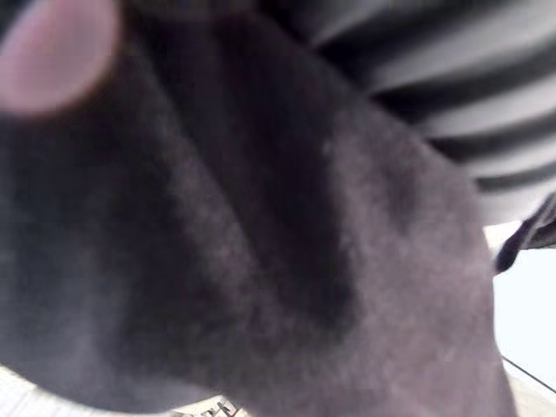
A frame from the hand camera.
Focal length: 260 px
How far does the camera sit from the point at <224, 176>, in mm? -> Approximately 59 millimetres.
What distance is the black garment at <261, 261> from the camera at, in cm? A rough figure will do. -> Approximately 6 centimetres.
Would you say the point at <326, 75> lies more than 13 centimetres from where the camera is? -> no
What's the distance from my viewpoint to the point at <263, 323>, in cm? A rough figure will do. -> That's 6 centimetres.
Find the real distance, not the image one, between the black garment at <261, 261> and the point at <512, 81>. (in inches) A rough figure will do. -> About 3 inches.
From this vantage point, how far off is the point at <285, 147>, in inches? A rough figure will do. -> 2 inches.
